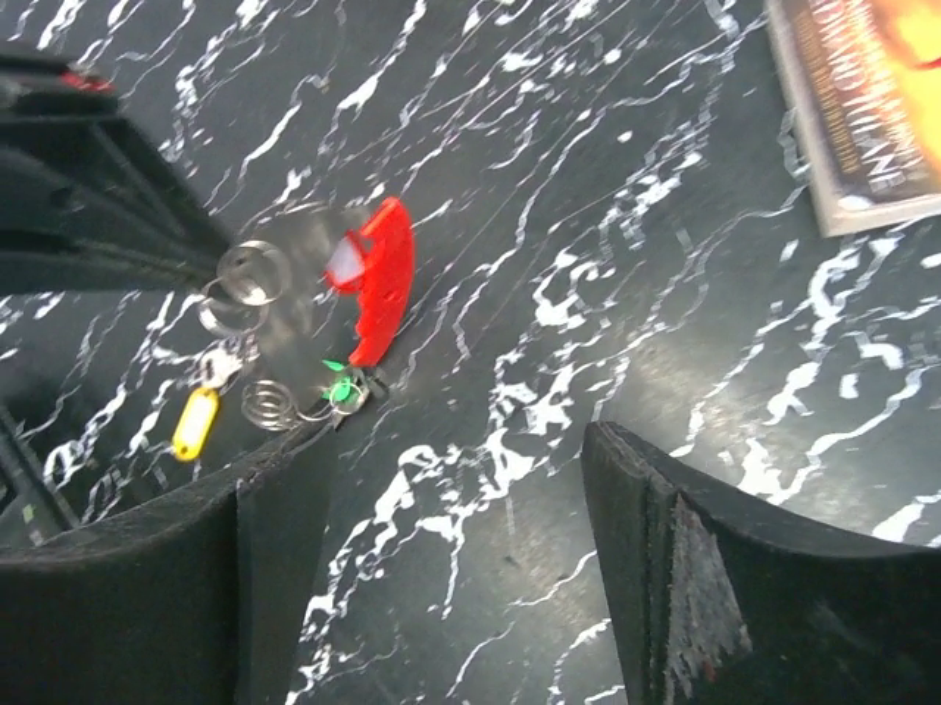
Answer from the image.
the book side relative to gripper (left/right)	right
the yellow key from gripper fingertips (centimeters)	27
